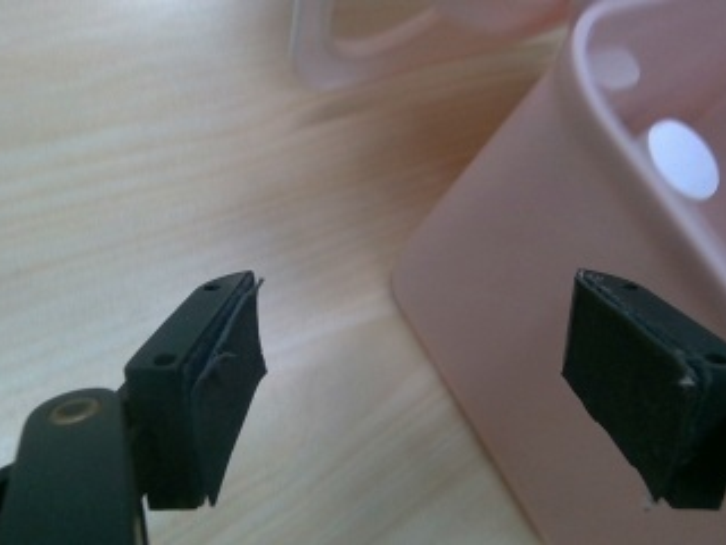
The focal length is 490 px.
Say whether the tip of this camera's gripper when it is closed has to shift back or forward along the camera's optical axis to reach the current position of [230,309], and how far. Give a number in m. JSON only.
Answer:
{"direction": "back", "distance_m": 0.028}

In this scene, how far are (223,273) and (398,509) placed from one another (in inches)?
4.34

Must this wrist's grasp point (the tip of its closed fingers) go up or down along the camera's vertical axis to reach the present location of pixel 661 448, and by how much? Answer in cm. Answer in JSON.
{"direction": "down", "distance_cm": 1.9}

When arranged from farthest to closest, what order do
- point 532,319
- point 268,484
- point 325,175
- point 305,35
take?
point 305,35 → point 325,175 → point 268,484 → point 532,319

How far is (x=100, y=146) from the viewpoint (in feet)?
0.636

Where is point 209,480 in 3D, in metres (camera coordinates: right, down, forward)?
(-0.023, 0.031, 0.072)

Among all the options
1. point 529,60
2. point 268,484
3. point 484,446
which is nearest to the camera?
point 268,484

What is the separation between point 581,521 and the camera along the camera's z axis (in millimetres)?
166

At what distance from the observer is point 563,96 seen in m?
0.115

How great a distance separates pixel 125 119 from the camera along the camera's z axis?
0.201 m

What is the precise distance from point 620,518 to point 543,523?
40 millimetres

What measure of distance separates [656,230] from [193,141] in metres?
0.175

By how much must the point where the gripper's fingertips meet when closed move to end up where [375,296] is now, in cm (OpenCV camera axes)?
(-0.5, 0.3, 9.5)

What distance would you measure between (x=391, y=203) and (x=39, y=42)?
16.1 cm

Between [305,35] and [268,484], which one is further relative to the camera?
[305,35]

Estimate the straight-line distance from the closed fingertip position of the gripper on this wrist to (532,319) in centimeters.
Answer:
5.5

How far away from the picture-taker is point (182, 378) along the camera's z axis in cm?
6.6

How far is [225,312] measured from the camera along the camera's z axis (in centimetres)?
8.4

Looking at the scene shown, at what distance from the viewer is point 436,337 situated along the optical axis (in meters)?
0.194

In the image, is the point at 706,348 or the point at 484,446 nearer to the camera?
the point at 706,348

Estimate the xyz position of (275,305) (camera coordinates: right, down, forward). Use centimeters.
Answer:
(-3.4, 1.3, 19.3)

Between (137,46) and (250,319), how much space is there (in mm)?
182

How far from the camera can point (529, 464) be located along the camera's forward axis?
17.7 cm

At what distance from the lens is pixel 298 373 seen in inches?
7.36

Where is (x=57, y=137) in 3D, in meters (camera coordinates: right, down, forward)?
(-0.118, -0.052, 0.190)

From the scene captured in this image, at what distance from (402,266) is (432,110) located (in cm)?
10.3

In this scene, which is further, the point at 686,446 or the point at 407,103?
the point at 407,103
